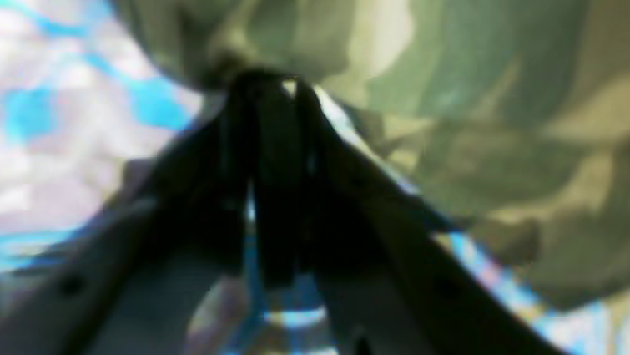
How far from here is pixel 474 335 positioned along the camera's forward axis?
2.36 inches

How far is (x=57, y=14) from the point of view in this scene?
0.109 meters

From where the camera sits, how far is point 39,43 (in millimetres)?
110

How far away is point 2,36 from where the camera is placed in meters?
0.107

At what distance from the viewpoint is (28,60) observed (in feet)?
0.362
